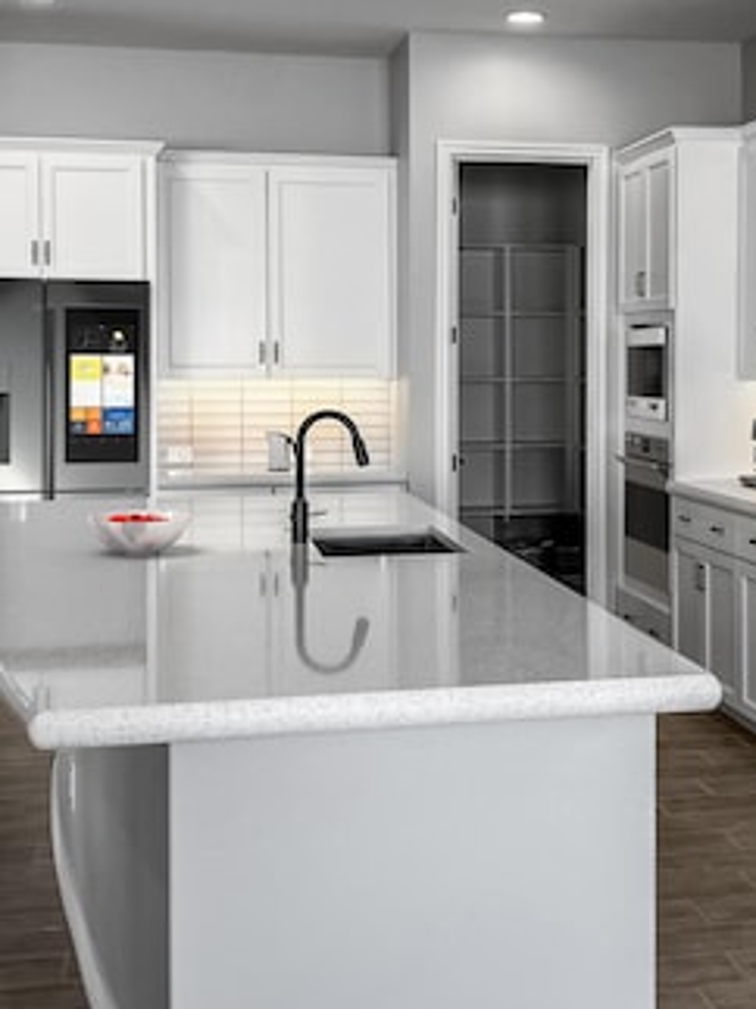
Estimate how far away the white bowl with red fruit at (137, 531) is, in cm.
414.8
